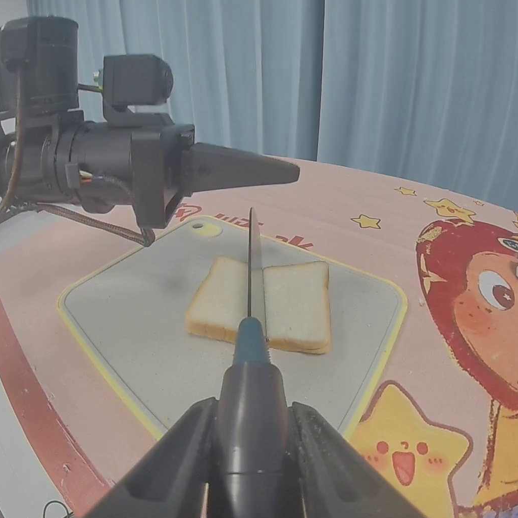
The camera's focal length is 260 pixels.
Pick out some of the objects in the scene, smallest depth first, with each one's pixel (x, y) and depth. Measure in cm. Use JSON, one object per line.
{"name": "bread slice", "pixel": [297, 297], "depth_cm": 18.7}
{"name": "gray cutting board", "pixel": [128, 315], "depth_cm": 19.3}

